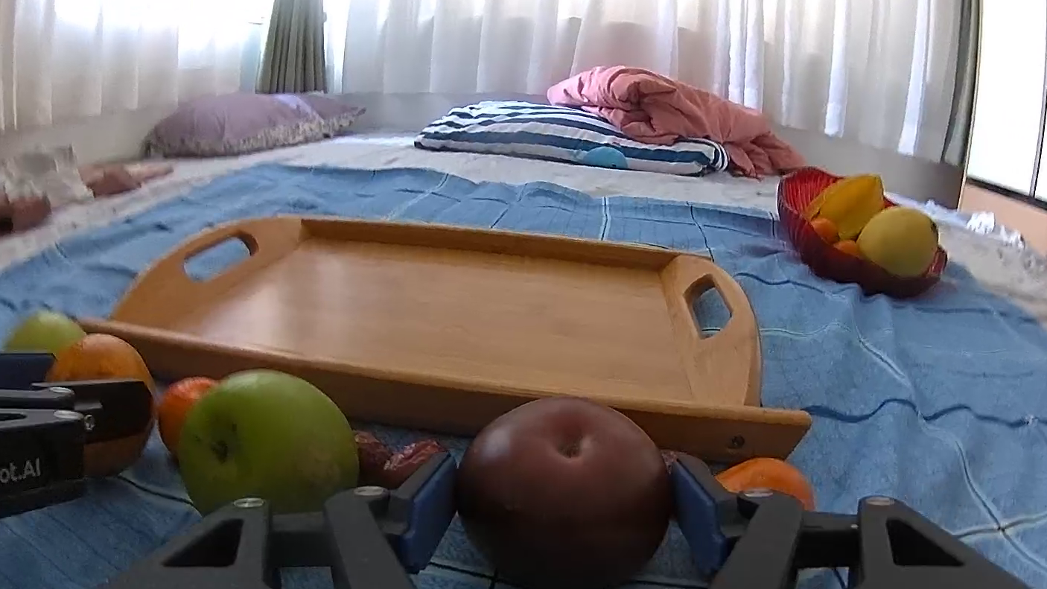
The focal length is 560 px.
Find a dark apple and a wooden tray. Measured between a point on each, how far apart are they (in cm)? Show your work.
Dark apple: pixel (564, 488), depth ≈ 12.0 cm
Wooden tray: pixel (432, 328), depth ≈ 30.5 cm
Gap in the image plane ≈ 8.3 cm
Depth gap = 30.5 − 12.0 = 18.5 cm
Total distance = √(gap in the image plane² + depth gap²) = √(8.3² + 18.5²) = 20.3 cm
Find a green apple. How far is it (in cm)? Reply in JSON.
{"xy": [266, 435], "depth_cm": 13.8}
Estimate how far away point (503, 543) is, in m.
0.122
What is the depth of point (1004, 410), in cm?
27.6
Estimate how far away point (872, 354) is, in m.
0.327
